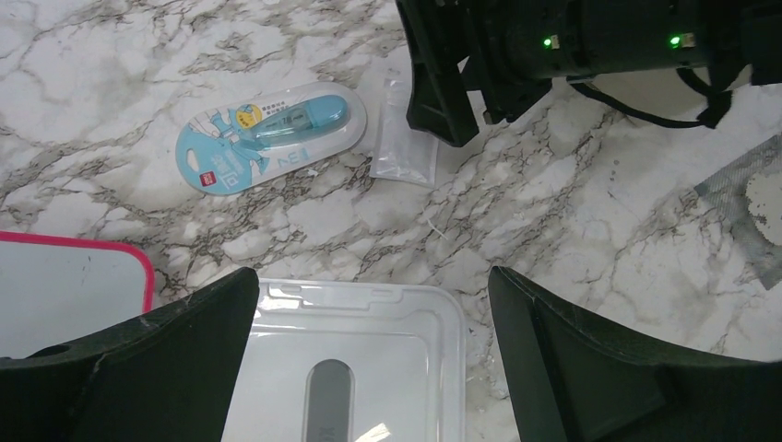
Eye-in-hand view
> Length of the blue correction-tape pack (longest side)?
(A) 27.4 centimeters (B) 10.6 centimeters (C) 17.0 centimeters (D) 6.6 centimeters
C
> Measure the straight-line distance from the lid seen at (351, 372) to the blue correction-tape pack seen at (251, 140).
(A) 98.6 centimeters (B) 20.9 centimeters (C) 9.7 centimeters (D) 45.4 centimeters
B
